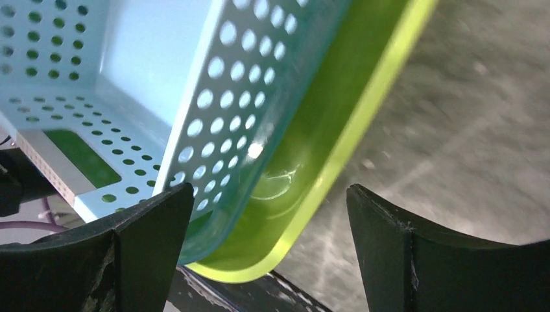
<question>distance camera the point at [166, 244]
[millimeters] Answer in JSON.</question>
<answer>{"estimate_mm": 116}</answer>
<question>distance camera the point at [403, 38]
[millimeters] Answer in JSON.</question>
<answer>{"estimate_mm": 126}</answer>
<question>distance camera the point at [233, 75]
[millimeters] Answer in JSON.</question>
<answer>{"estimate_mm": 123}</answer>
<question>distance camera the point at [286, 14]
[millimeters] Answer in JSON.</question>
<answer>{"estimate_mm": 126}</answer>
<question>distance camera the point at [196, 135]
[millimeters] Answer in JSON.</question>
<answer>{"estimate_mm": 126}</answer>
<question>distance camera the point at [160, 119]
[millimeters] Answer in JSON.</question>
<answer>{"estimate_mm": 243}</answer>
